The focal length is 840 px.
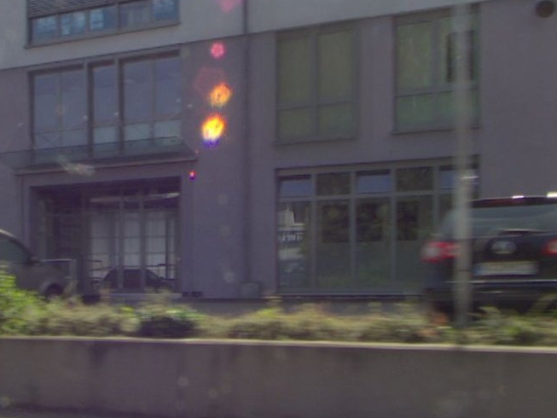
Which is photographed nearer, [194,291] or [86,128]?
[194,291]

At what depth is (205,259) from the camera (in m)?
22.2

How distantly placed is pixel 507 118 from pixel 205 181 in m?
7.46

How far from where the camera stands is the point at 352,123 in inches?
842

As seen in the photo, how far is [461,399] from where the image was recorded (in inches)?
297

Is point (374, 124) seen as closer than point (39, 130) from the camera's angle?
Yes

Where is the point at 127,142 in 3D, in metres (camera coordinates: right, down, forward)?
(-4.25, -1.81, 23.45)

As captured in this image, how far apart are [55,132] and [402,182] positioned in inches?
392

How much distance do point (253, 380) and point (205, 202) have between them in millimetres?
14222

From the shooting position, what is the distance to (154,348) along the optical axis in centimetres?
878

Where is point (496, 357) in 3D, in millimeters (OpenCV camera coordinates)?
(1854, 1237, 7487)

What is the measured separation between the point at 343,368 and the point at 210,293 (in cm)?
1431

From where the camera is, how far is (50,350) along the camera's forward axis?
9310 millimetres

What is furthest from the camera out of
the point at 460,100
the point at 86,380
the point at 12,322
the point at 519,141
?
the point at 519,141

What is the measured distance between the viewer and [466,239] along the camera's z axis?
821 centimetres

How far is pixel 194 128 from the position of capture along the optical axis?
22.6 metres

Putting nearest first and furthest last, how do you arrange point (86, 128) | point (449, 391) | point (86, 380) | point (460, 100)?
point (449, 391) → point (460, 100) → point (86, 380) → point (86, 128)

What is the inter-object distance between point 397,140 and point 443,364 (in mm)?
13709

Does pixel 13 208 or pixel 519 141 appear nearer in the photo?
pixel 519 141

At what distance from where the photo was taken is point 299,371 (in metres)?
8.12

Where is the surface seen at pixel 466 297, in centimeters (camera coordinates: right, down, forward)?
(173, 81, 817)

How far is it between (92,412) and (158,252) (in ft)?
90.9

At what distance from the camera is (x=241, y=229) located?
2197 centimetres
